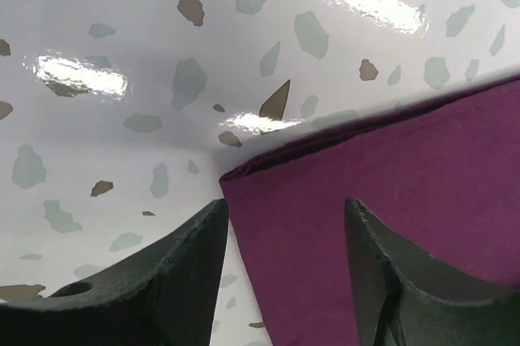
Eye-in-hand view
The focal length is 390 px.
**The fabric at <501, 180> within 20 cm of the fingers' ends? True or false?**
true

